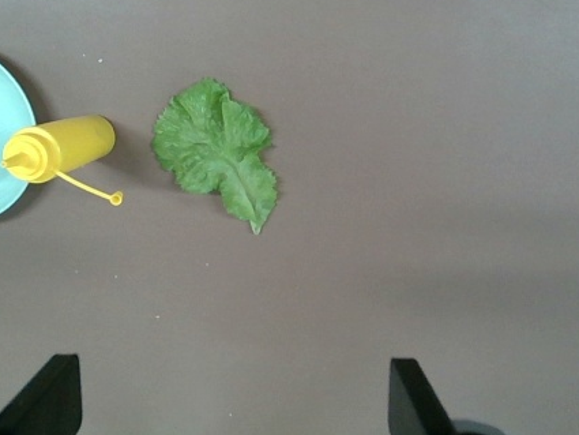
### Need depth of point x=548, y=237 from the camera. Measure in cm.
58.1 centimeters

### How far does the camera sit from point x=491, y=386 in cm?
63.1 centimeters

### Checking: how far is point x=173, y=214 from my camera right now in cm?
58.4 centimeters

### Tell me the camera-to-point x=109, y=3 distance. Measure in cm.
52.3 centimeters

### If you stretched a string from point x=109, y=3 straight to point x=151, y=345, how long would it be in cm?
38.7 centimeters

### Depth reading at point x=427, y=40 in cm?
52.7 centimeters

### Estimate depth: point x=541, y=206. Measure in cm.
57.2 centimeters

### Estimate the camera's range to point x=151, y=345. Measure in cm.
62.9 centimeters

